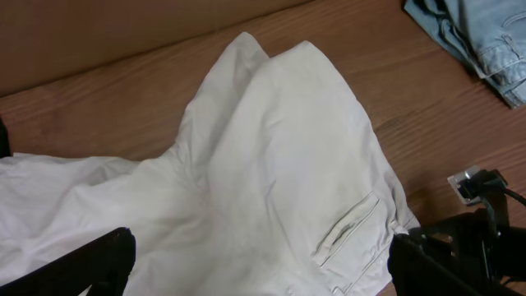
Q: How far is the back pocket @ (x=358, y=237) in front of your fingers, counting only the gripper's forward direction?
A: roughly 24.3 cm
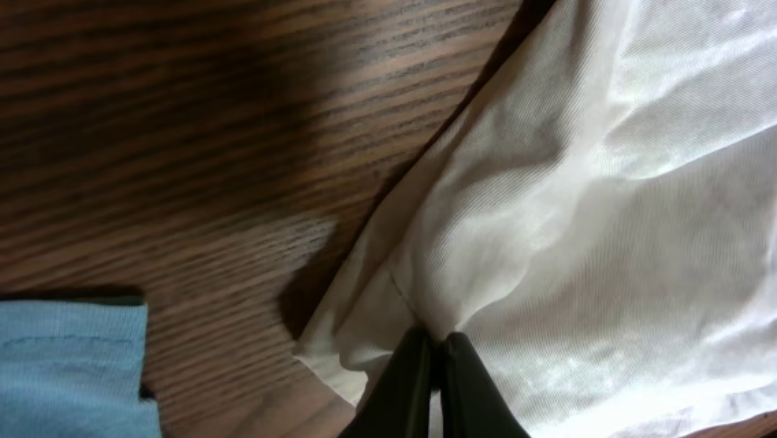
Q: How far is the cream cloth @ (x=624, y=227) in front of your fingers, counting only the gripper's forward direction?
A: roughly 4.3 cm
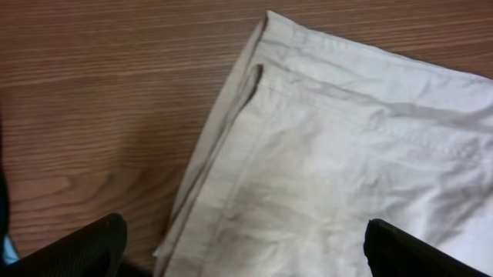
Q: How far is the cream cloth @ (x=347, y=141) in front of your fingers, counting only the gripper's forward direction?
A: roughly 15.6 cm
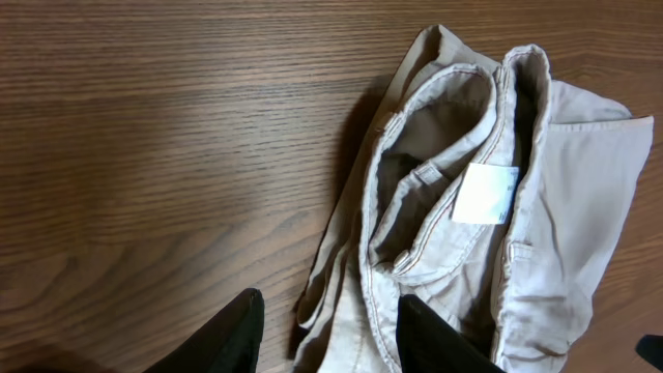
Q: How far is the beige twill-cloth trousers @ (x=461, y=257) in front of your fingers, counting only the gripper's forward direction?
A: roughly 11.0 cm
